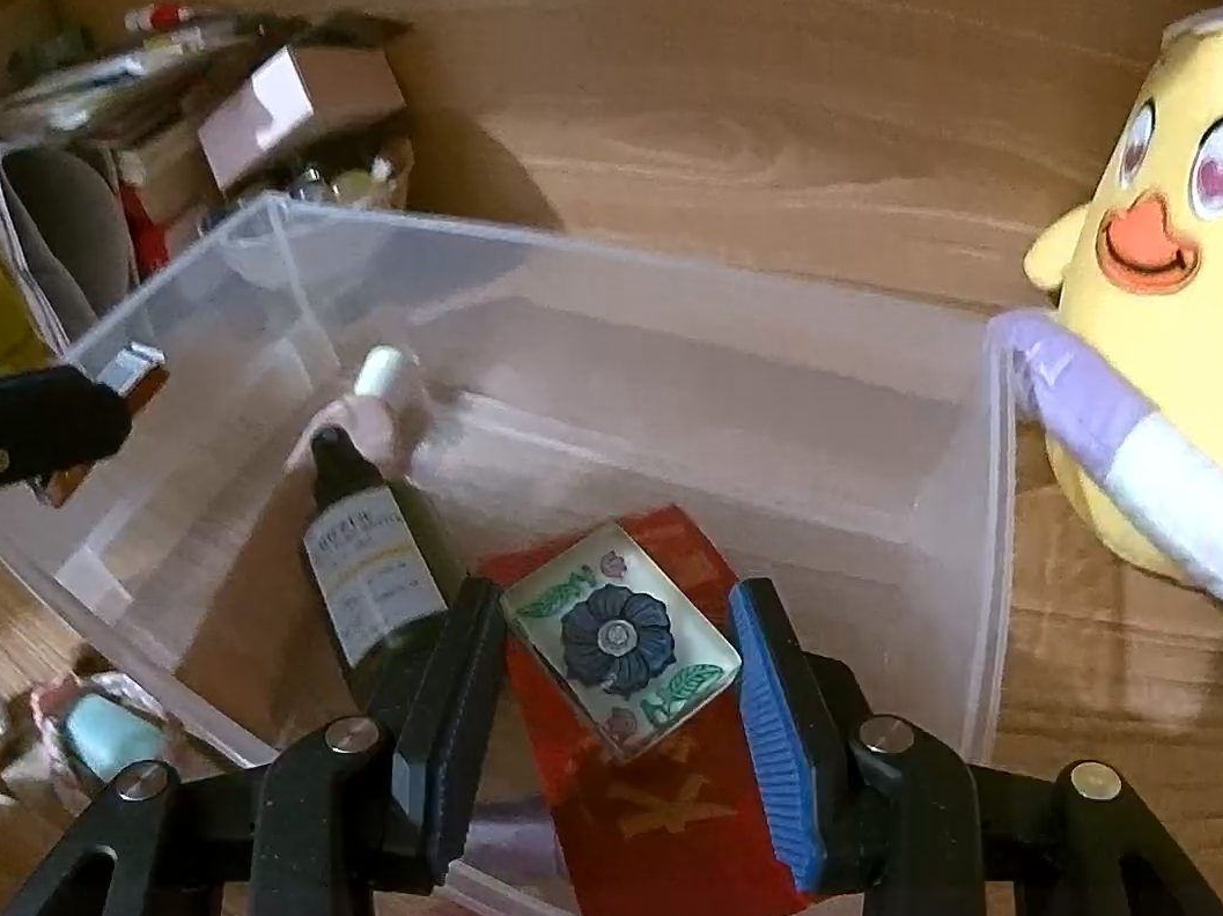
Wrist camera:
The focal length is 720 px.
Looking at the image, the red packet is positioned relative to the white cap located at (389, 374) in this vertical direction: down.
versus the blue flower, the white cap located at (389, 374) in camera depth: farther
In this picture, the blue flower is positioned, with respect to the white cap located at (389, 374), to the right.
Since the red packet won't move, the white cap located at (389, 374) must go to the right in the image to meet it.
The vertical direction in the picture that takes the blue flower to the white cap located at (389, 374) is up.
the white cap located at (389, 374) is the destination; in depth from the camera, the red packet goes farther
